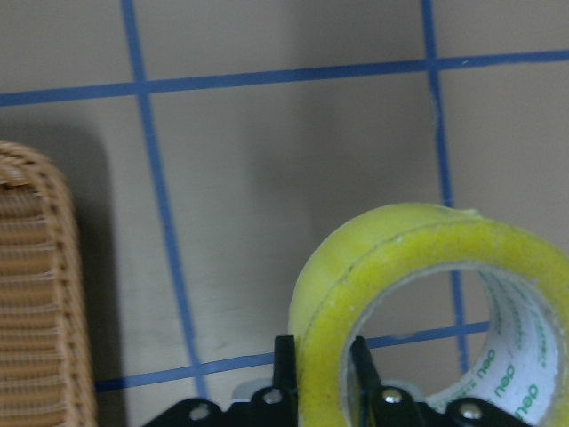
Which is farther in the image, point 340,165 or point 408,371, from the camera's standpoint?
point 408,371

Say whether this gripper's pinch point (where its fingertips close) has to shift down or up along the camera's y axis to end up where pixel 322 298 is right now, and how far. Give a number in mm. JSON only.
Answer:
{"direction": "up", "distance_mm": 30}

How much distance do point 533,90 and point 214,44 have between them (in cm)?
27.8

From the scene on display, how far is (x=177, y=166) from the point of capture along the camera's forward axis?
337 mm

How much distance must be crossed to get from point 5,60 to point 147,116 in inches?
4.41

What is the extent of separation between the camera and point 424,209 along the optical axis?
0.514ft

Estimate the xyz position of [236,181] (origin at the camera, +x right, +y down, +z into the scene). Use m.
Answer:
(-0.042, -0.028, 0.343)

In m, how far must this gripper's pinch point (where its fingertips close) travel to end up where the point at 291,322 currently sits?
0.019

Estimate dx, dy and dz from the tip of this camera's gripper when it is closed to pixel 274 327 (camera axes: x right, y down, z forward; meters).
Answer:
(-0.023, 0.041, 0.200)

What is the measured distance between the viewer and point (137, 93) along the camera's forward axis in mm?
328

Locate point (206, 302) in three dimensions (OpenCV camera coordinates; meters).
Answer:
(-0.068, 0.075, 0.352)

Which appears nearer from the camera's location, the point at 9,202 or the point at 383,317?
the point at 9,202

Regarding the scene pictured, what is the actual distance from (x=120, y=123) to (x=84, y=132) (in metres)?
0.029

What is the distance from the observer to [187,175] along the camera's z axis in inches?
13.32

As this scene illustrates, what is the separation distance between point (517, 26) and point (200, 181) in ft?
0.992

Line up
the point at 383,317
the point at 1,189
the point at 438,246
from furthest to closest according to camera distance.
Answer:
1. the point at 383,317
2. the point at 1,189
3. the point at 438,246

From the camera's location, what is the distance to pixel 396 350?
0.375 metres

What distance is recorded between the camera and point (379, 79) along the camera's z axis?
13.64 inches

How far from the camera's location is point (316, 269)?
156 millimetres

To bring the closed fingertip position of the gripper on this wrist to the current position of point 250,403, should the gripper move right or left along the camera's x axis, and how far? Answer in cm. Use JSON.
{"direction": "left", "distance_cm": 2.2}

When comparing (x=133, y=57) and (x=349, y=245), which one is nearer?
(x=349, y=245)

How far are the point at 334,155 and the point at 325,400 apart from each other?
0.241 metres

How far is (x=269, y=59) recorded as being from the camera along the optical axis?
33.5cm

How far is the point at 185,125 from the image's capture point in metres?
0.334

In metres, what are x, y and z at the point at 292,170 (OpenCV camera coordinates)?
(0.004, -0.038, 0.347)

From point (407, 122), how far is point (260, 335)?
22.4 cm

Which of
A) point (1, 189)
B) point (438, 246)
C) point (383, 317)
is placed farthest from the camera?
point (383, 317)
